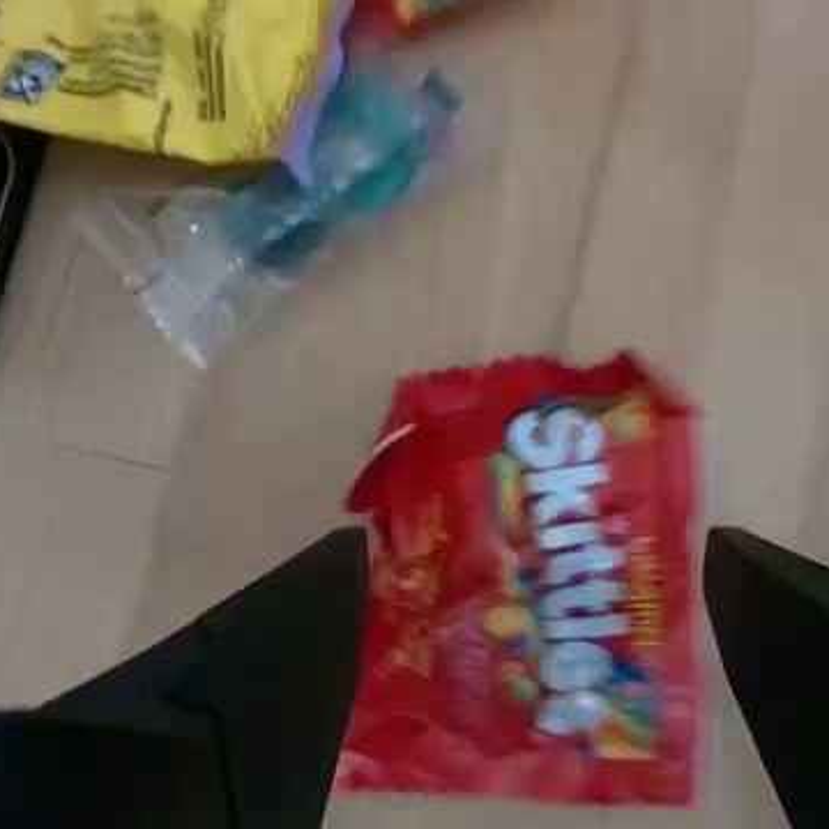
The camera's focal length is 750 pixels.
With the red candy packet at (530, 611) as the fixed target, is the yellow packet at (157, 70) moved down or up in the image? down
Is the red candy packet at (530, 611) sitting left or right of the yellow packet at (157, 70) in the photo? right
